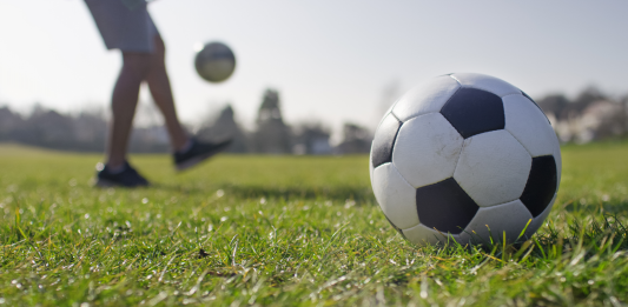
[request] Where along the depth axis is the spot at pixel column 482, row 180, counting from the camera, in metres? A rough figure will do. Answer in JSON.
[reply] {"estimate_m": 0.49}
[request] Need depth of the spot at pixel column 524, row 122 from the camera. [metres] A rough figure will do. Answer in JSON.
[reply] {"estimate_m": 0.50}
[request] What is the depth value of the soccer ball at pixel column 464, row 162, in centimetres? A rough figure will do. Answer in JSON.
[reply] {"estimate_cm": 49}
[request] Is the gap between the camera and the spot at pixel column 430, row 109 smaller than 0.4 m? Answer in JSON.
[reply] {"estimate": false}
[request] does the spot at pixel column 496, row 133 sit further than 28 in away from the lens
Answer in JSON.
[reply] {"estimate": false}
